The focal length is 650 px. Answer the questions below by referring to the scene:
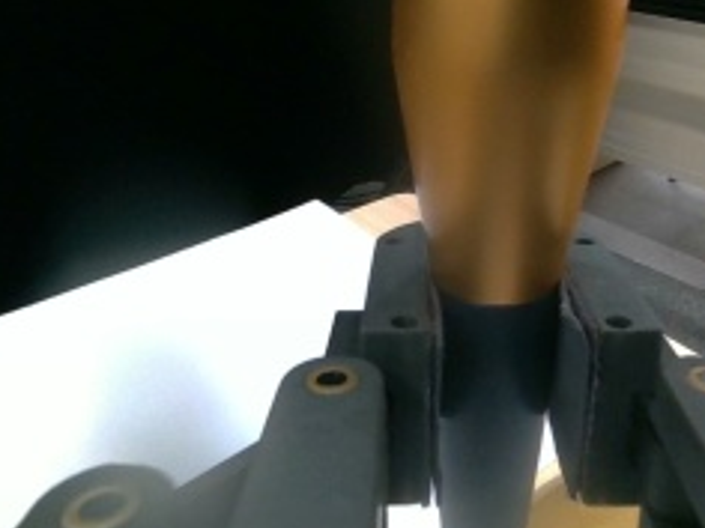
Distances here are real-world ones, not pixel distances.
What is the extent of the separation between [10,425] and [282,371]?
0.16m

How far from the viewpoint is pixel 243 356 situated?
436mm

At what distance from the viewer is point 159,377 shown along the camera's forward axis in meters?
0.43

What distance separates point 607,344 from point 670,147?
5.057ft

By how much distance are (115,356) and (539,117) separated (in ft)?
1.41

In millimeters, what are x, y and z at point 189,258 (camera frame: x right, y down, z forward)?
(-131, -5, 548)

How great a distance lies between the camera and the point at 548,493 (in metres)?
0.20

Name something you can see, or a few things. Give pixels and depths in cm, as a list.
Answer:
- large brush (512, 105): 6.3 cm

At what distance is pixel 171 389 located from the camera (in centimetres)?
41.7

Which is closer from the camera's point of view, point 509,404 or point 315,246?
point 509,404

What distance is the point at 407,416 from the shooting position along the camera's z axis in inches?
3.05

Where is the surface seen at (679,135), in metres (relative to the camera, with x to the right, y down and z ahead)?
(0.740, -0.290, 1.383)

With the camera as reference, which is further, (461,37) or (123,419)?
(123,419)

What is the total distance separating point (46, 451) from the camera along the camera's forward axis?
0.39 m

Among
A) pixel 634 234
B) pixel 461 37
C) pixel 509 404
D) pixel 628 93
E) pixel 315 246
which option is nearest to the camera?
pixel 461 37

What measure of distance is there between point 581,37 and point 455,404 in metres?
0.05

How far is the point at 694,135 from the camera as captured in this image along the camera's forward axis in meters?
1.35

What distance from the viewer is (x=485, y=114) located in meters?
0.07
